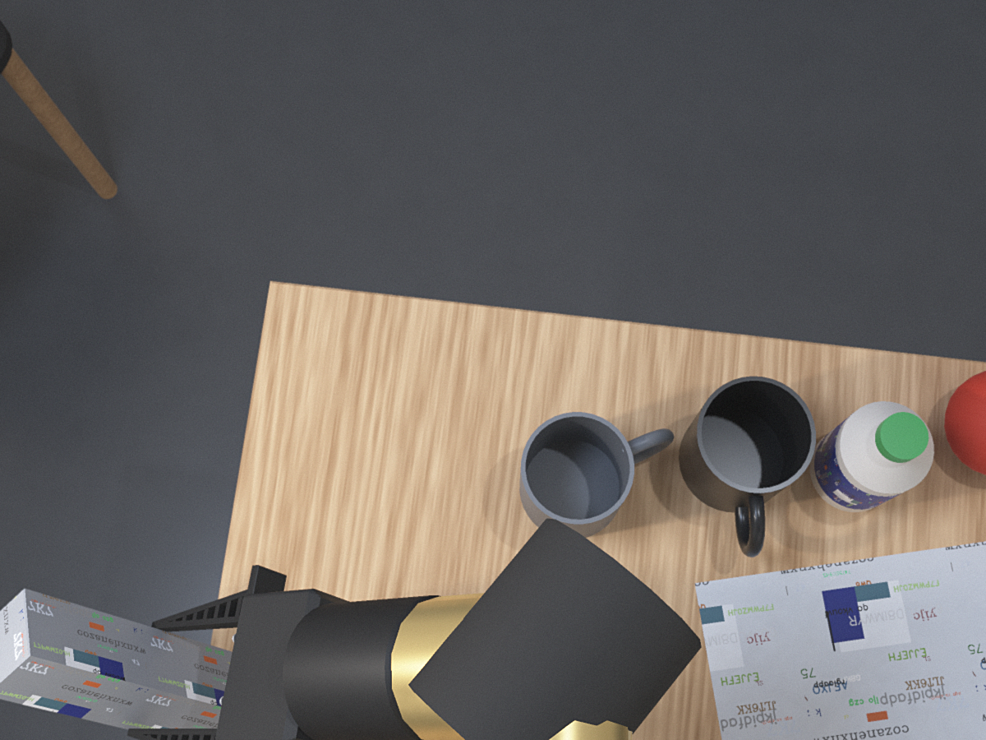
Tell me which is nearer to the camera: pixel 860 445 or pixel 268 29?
pixel 860 445

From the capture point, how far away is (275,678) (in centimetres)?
70.9

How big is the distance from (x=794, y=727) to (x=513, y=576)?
1.361 ft

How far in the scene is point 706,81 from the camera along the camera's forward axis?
1986mm

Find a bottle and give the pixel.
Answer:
(872, 457)

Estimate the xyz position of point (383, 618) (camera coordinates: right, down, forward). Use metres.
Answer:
(-0.053, 0.120, 0.660)

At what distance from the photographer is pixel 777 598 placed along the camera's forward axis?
3.151ft

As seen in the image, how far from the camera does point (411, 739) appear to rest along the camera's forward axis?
650 millimetres

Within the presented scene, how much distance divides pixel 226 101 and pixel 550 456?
1180mm

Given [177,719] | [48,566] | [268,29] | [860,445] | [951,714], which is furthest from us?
[268,29]

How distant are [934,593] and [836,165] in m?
1.105

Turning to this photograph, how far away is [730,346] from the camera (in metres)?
1.003

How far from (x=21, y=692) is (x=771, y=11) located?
5.211 ft

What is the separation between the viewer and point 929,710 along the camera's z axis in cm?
94.2

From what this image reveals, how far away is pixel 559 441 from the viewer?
98.4 cm

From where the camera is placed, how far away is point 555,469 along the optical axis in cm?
97.9

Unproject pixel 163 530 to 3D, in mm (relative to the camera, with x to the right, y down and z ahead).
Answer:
(-442, 216, 1842)

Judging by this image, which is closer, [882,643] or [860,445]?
[860,445]
